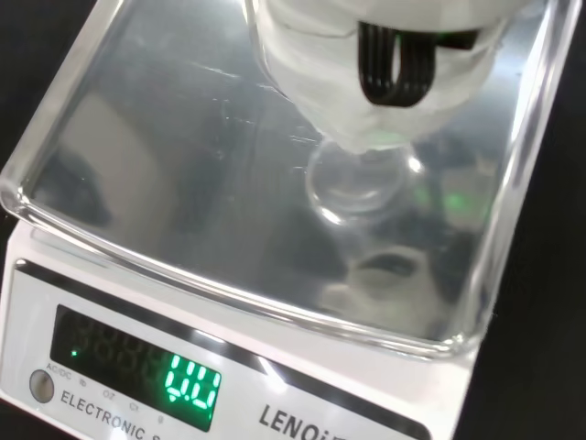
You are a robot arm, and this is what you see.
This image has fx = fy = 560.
> How far away does the pan near column 164, row 164 sit from the point where this was shot?
21.6 cm.
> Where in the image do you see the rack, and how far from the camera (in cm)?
I can't tell, because I don't see any rack.
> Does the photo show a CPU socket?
Nope.
